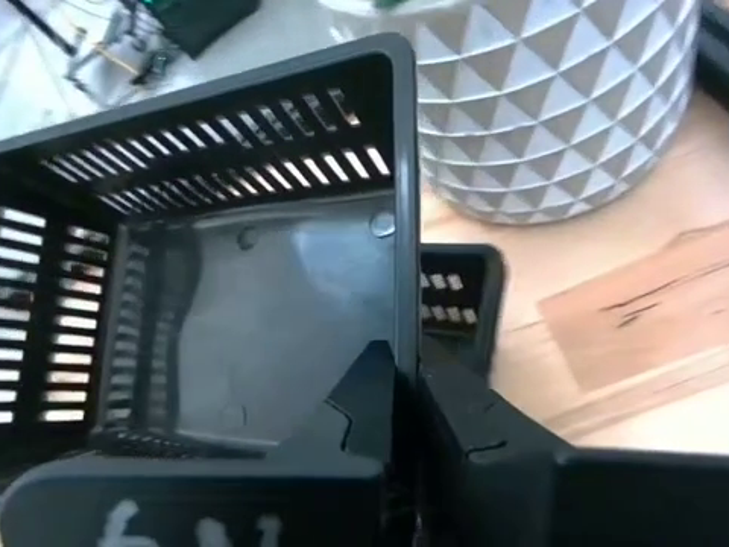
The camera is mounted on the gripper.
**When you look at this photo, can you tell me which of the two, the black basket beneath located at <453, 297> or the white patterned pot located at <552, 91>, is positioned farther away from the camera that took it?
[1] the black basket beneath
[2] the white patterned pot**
[1] the black basket beneath

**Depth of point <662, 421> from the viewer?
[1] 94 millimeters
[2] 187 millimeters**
[2] 187 millimeters

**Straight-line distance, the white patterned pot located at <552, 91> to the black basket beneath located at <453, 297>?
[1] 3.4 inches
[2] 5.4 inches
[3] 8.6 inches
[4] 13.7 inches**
[1] 3.4 inches

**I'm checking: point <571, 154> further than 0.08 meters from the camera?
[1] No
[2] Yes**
[2] Yes

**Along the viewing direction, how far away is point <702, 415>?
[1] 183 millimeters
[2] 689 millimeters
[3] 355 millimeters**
[1] 183 millimeters

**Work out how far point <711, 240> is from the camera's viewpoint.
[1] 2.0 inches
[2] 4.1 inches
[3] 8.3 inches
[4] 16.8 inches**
[3] 8.3 inches

